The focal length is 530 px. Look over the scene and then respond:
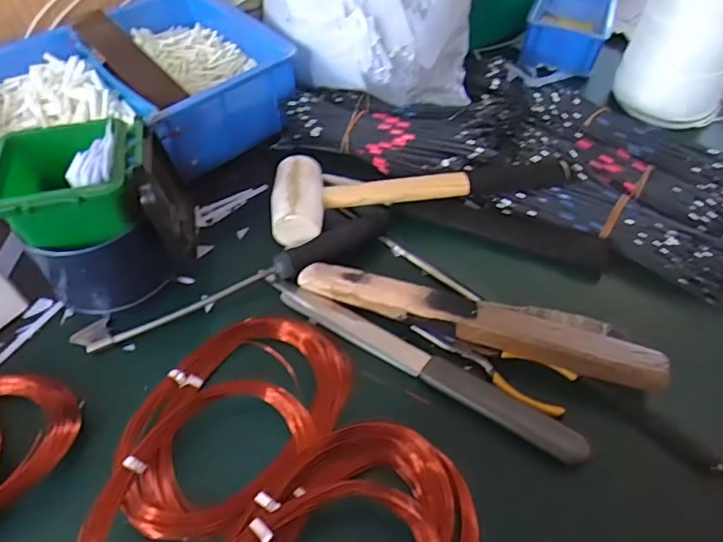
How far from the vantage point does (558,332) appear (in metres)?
0.373

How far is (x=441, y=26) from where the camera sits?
0.490m

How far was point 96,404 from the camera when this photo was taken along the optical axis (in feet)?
1.262

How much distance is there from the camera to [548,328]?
1.233 ft

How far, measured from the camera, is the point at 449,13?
48.9 cm

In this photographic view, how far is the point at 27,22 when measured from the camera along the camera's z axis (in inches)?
21.84

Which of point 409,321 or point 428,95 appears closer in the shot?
point 409,321

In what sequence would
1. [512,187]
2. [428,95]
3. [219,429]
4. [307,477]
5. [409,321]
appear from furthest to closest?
[428,95] > [512,187] > [409,321] > [219,429] > [307,477]

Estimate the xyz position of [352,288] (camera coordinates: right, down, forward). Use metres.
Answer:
(-0.007, 0.014, 0.418)

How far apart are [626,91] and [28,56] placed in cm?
64.0

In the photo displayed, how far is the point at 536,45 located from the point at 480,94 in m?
0.137

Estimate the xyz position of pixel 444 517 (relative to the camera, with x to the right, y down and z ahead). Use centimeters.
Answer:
(5.0, 14.7, 31.1)

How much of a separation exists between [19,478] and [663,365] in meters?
0.421

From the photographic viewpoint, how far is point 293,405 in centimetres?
36.1

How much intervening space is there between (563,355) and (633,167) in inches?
8.83

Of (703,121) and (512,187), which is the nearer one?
(512,187)

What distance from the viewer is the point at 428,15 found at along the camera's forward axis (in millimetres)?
486

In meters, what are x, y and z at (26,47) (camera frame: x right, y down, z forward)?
(-0.337, -0.225, 0.549)

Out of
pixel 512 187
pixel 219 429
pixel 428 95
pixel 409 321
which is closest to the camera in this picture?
pixel 219 429

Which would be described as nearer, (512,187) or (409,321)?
(409,321)

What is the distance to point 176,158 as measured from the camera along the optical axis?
0.501 metres

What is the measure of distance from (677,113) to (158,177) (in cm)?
54.4

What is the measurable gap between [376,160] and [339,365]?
22.2cm
